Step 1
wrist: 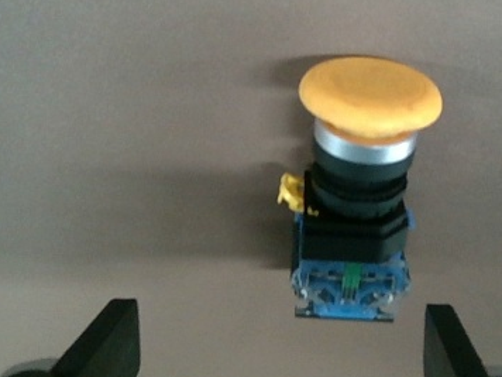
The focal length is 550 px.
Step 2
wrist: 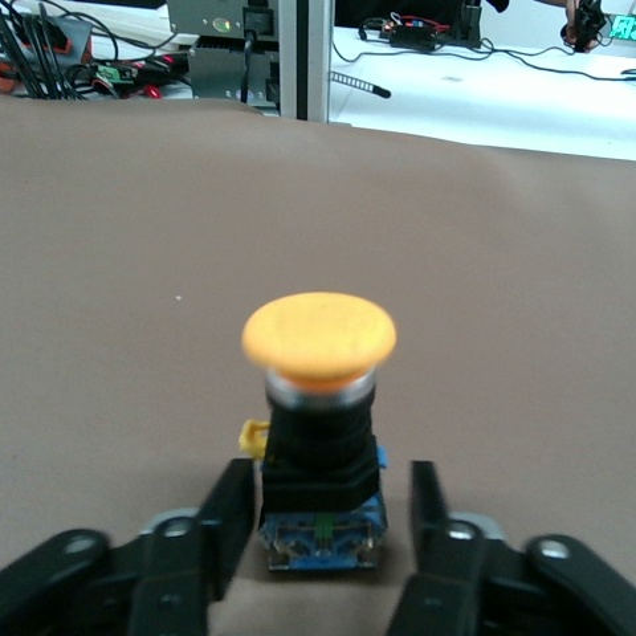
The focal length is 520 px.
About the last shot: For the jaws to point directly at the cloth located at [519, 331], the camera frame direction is up.
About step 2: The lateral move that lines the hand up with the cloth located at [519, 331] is 9 centimetres right.
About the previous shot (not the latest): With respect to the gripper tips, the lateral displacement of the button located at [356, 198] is 2 centimetres right.
